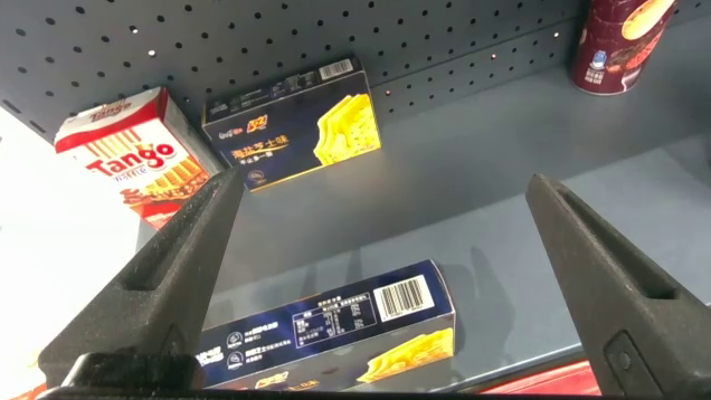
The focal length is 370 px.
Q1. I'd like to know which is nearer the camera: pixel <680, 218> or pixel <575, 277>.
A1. Pixel <575, 277>

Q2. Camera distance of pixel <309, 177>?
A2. 0.433 m

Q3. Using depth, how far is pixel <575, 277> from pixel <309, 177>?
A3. 0.357 m

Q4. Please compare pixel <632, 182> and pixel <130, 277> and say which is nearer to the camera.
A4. Pixel <130, 277>

